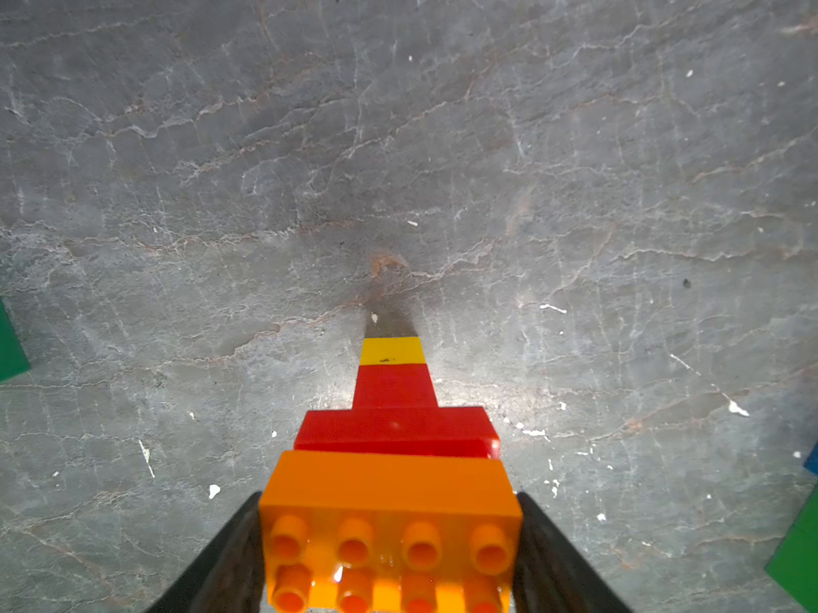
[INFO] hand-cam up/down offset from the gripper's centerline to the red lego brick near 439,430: Up: 0.6 centimetres
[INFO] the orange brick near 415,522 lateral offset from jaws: Right: 0.6 centimetres
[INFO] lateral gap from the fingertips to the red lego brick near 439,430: Right: 1.6 centimetres
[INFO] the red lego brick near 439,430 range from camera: 11.0 centimetres
